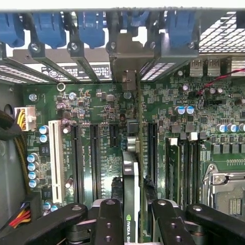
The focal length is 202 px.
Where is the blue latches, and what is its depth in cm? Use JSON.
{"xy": [92, 25], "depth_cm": 9.0}
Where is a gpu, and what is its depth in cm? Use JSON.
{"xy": [131, 174], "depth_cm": 13.3}
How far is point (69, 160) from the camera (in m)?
0.218
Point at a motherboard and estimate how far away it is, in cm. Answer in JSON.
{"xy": [204, 112], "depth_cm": 21.9}
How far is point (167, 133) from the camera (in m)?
0.220
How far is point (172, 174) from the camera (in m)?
0.221
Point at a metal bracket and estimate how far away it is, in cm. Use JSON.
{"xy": [128, 64], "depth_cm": 12.5}
